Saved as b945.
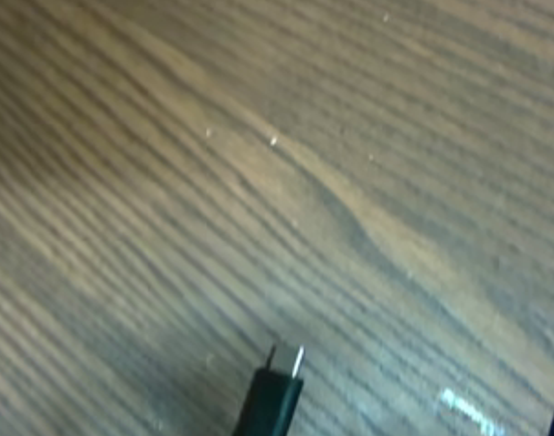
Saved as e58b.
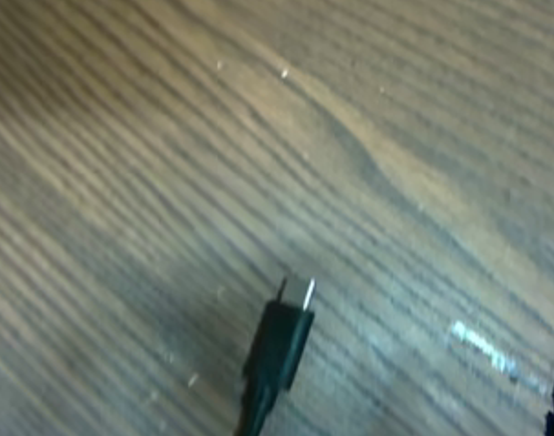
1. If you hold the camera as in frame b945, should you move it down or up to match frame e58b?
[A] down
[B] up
A
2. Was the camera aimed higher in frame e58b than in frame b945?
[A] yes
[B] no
B
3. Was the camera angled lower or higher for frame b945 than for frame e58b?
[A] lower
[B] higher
B
